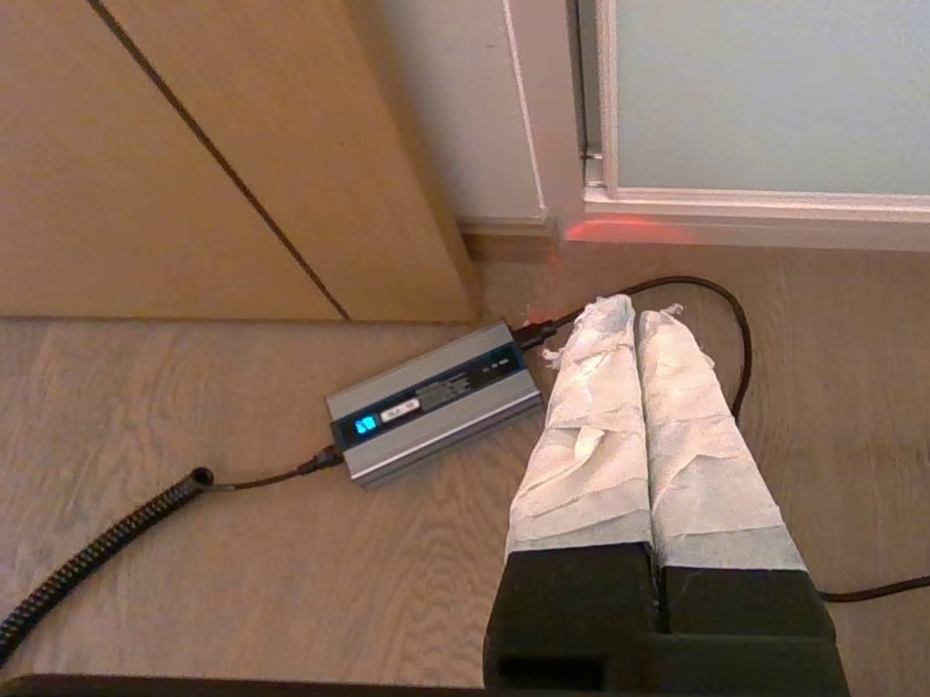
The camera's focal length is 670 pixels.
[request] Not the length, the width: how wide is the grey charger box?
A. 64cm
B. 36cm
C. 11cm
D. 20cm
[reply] C. 11cm
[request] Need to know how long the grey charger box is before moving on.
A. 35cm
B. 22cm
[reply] B. 22cm
